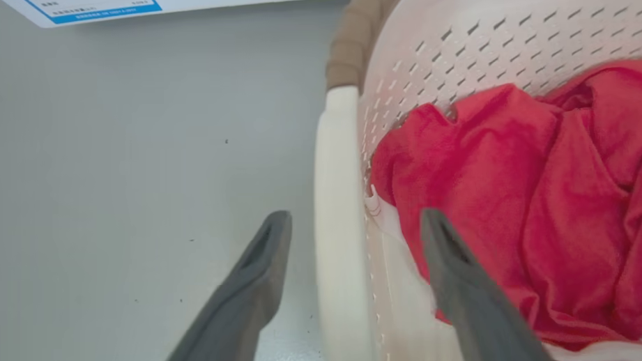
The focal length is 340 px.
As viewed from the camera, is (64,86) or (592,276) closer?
(592,276)

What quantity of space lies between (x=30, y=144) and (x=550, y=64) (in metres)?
0.332

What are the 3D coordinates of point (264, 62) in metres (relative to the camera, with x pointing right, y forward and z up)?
(-0.040, 0.255, 0.085)

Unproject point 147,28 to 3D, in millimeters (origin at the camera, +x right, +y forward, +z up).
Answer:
(-122, 259, 108)

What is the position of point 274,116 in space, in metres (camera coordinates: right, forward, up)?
(-0.033, 0.248, 0.045)

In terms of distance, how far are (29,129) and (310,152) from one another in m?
0.190

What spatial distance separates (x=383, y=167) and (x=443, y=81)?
58 millimetres

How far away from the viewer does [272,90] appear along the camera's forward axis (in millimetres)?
251

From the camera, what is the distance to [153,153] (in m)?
0.246

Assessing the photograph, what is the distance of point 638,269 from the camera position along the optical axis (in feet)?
0.497

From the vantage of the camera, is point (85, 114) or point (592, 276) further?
point (85, 114)

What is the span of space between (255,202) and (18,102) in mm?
176

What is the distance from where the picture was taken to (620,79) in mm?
168

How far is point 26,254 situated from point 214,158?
0.137 meters

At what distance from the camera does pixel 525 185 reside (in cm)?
19.0

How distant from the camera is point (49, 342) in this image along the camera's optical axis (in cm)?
23.1

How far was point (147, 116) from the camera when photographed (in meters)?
0.250

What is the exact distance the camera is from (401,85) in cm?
16.6

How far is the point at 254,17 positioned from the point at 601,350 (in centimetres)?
29.5

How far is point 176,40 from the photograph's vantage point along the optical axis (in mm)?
258

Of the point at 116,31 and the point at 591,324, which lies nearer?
the point at 591,324
